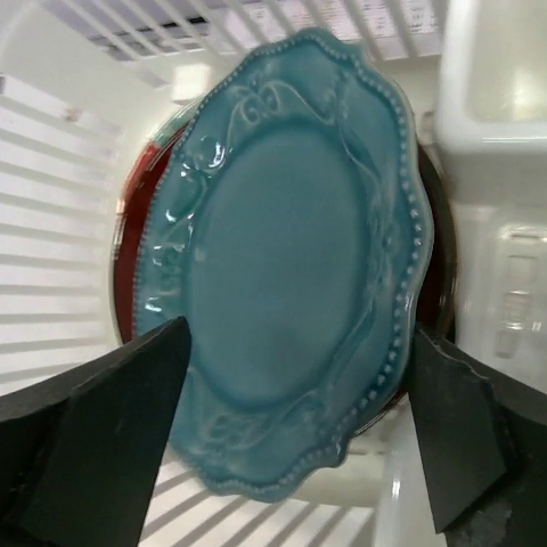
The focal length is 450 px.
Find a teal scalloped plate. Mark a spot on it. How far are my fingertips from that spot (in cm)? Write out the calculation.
Where the fingertips would meet: pixel (294, 330), depth ~ 14.9 cm
Teal scalloped plate: pixel (291, 274), depth ~ 19.4 cm
Ahead = object depth - fingertip depth = 19.4 - 14.9 = 4.5 cm
Right of the fingertips ~ -0.4 cm
Down from the fingertips ~ -1.9 cm
Straight-line distance = sqrt(ahead**2 + right**2 + down**2) = sqrt(4.5**2 + (-0.4)**2 + (-1.9)**2) = 4.9 cm
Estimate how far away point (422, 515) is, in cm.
18.4
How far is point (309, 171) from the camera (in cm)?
19.3
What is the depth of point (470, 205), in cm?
23.9
